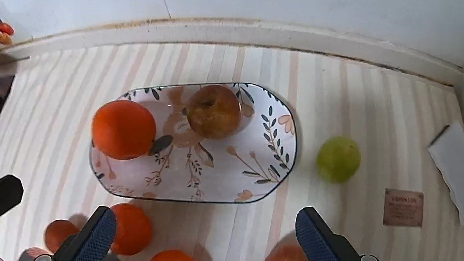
Answer up or down. In the frame, which way is the floral oval plate at (239, 178) from the brownish apple? Format: JSON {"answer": "down"}
Toward the brownish apple at (214, 111), how far does the brown label at (403, 207) need to go in each camera direction: left/right, up/down, forward/back? (in metres) No need to be exact. Use signs: + is right and up and forward. Format: JSON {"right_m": -0.26, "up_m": 0.12, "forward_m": 0.03}
I'm trying to figure out the layout here. Is the floral oval plate at (239, 178) on the left or the right of the brown label in the photo? Format: JSON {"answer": "left"}
Does the brownish apple span more than 0.1 m in width? Format: JSON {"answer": false}
